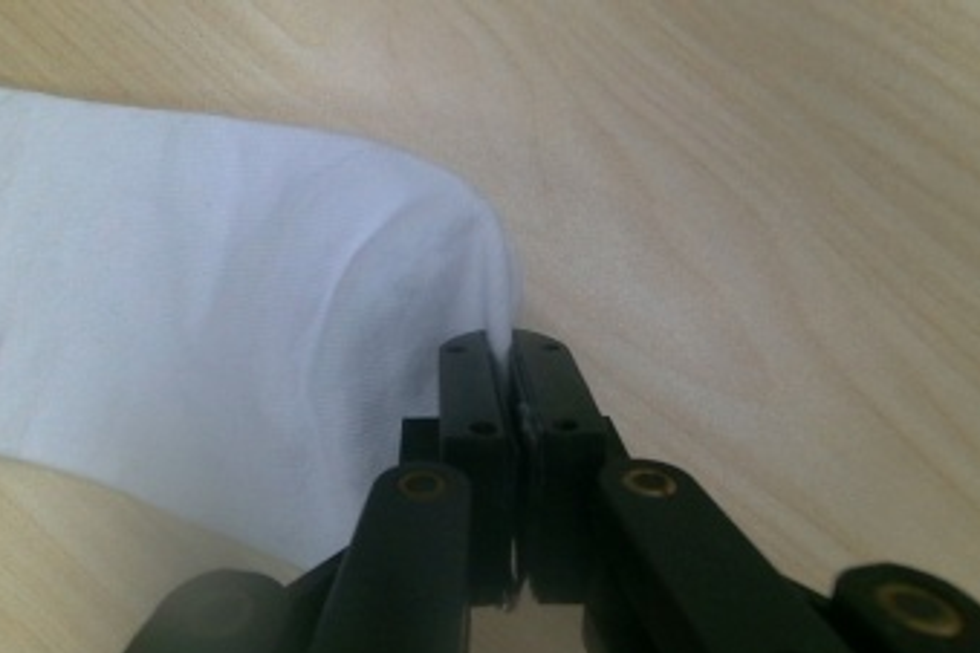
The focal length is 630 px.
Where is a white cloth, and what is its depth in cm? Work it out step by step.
Pixel: (154, 296)
Opposite edges: (113, 487), (184, 118)
Size in the image = sqrt((184 - 113)**2 + (487 - 118)**2) = 376 px
Physical size ~ 8.7 cm
Distance = focal length * physical size / size in the image = 630 * 8.7 / 376 = 14.6 cm
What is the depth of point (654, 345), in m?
0.14
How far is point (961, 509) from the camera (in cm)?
13.0
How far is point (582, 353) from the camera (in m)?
0.14
